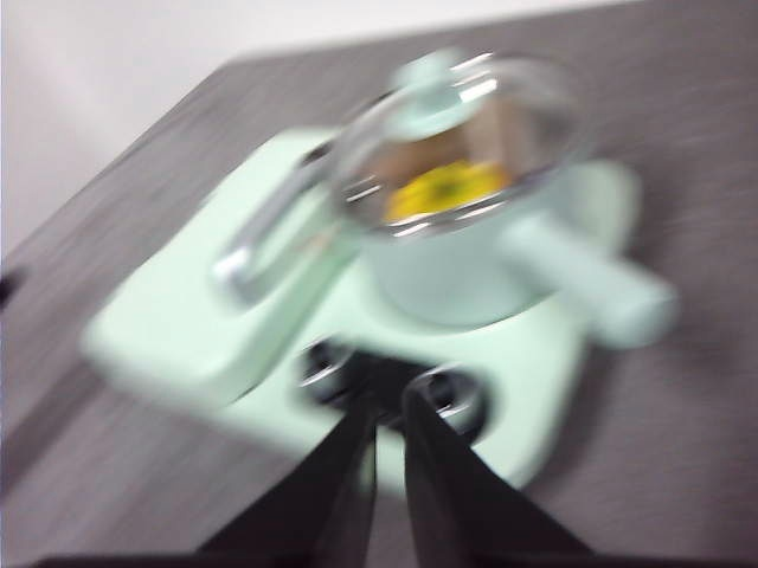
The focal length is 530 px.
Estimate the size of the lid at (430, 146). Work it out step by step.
True size ≈ 15.5 cm
Edges: (336, 194), (572, 76)
Size in the image = √((572 − 336)² + (194 − 76)²) = 264 px
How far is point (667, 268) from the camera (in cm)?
37.6
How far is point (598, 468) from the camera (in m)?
0.30
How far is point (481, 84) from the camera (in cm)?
33.6
